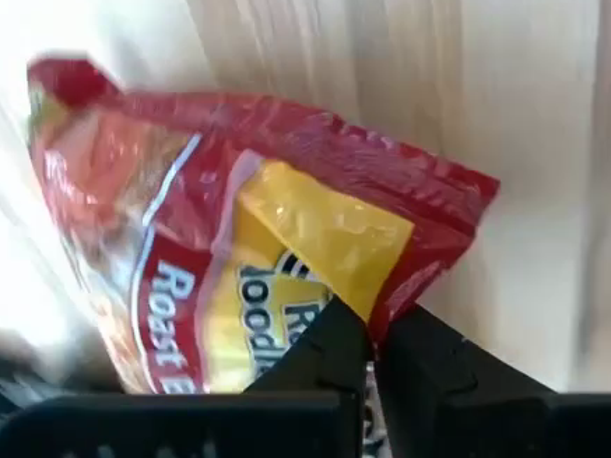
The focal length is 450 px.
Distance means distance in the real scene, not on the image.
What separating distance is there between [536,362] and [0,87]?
0.23 metres

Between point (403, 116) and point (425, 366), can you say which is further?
point (403, 116)

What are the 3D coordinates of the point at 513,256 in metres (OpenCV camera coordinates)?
(0.056, 0.007, 0.118)

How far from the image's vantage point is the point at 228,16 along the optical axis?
117 mm

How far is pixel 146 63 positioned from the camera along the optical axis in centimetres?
14.2

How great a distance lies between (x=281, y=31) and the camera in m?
0.11

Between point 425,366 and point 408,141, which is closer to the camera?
point 425,366

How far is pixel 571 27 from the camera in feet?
0.27

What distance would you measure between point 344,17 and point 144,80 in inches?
2.94

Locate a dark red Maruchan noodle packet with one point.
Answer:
[245,235]

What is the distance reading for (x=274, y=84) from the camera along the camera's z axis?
0.404 feet

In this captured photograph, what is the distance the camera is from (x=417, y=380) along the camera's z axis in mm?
68

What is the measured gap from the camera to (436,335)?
0.07 m

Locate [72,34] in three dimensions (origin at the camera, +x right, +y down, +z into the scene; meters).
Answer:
(-0.077, -0.064, 0.151)

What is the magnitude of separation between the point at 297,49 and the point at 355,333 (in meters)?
0.07

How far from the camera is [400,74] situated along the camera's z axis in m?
0.10

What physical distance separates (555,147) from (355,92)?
1.90 inches

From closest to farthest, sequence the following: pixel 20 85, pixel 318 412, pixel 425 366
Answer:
pixel 318 412 → pixel 425 366 → pixel 20 85
